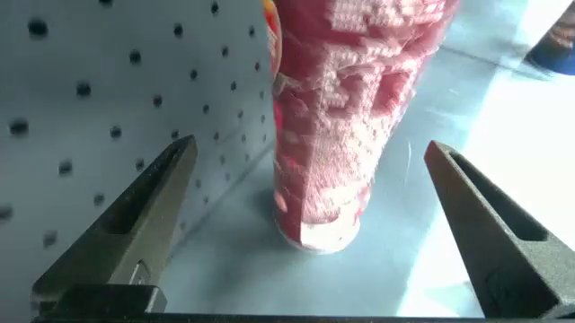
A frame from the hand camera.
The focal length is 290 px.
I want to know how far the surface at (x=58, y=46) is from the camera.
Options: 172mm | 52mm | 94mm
94mm
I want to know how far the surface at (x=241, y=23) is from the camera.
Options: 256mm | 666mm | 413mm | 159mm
159mm
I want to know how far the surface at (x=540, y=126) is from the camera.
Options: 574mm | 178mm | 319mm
319mm
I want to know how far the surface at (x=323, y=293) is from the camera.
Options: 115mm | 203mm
203mm
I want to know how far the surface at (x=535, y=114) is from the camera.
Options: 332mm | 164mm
332mm
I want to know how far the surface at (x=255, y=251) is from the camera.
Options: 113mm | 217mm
217mm
